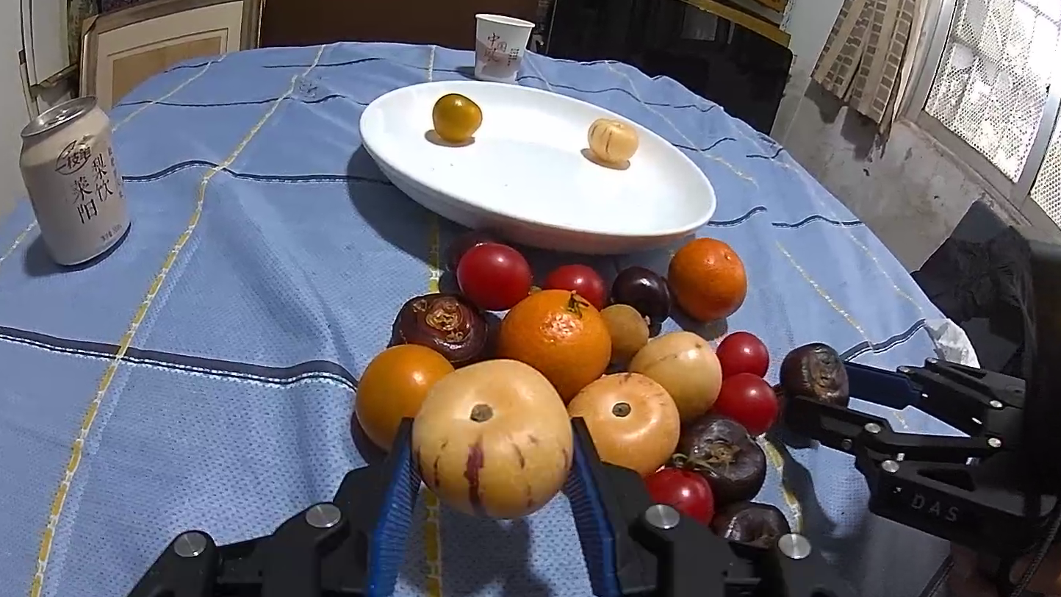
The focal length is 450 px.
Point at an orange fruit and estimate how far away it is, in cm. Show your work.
Position in the image: (399, 384)
Edge pixels: (360, 428), (428, 346)
Size in pixels = sqrt((428 - 360)**2 + (428 - 346)**2) = 107 px
Physical size ~ 3.6 cm
Distance = focal length * physical size / size in pixels = 450 * 3.6 / 107 = 15.1 cm
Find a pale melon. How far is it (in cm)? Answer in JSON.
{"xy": [491, 439], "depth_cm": 9.9}
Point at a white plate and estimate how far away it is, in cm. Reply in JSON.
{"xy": [682, 203], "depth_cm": 30.4}
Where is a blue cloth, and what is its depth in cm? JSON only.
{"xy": [204, 313], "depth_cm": 18.5}
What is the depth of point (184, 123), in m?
0.32
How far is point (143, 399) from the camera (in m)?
0.15
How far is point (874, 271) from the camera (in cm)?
33.8
